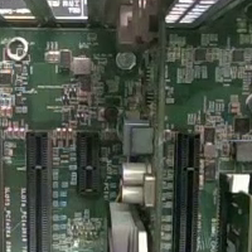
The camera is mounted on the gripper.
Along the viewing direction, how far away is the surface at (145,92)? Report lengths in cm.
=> The depth of the surface at (145,92) is 20.9 cm.
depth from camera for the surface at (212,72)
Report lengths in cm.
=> From where the picture was taken, the surface at (212,72) is about 21.0 cm away.
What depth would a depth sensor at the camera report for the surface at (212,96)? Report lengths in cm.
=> The scene depth at the surface at (212,96) is 21.0 cm.
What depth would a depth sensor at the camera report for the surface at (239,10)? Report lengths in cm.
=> The scene depth at the surface at (239,10) is 20.9 cm.
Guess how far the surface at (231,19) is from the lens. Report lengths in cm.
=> In camera coordinates, the surface at (231,19) has a depth of 21.0 cm.
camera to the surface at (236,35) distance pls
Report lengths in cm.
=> The distance from the camera to the surface at (236,35) is 21.0 cm.
